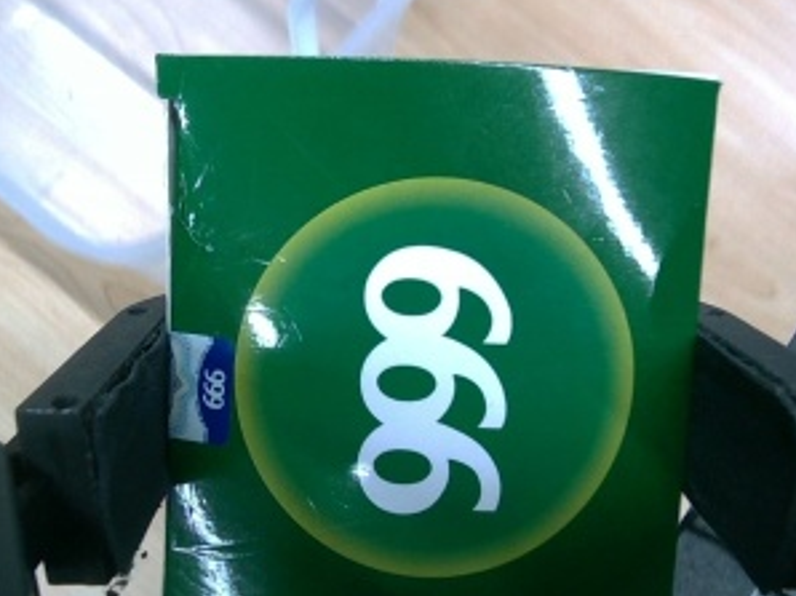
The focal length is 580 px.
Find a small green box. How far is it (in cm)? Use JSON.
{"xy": [439, 212], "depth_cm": 7.6}
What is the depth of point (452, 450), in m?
0.08
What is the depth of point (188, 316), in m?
0.08
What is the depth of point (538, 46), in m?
0.33
